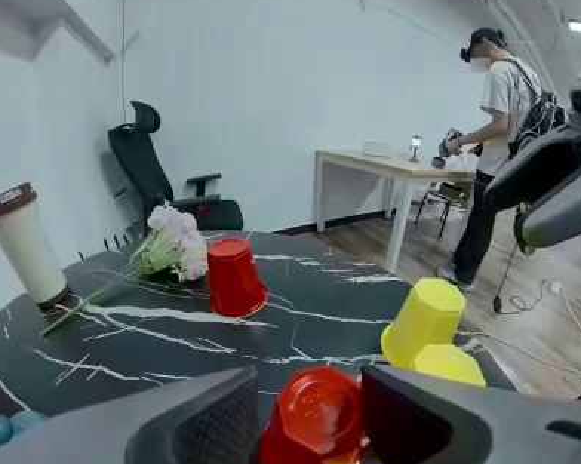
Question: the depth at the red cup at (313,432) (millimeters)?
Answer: 88 mm.

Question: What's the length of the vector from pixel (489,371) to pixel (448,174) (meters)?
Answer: 1.386 m.

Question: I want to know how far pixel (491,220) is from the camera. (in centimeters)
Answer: 109.7 cm.

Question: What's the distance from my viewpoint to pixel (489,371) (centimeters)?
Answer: 15.2 cm.

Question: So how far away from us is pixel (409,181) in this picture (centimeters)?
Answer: 107.5 cm.

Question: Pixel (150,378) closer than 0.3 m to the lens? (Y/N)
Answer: Y.

